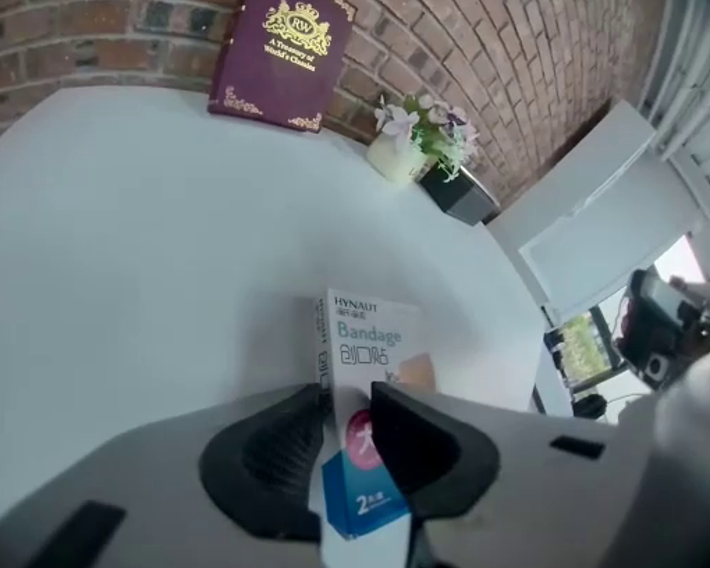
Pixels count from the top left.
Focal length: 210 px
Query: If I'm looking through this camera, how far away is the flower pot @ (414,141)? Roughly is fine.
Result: 32 cm
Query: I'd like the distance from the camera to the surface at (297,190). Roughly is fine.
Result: 20 cm
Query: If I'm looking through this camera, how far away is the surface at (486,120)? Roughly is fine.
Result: 51 cm
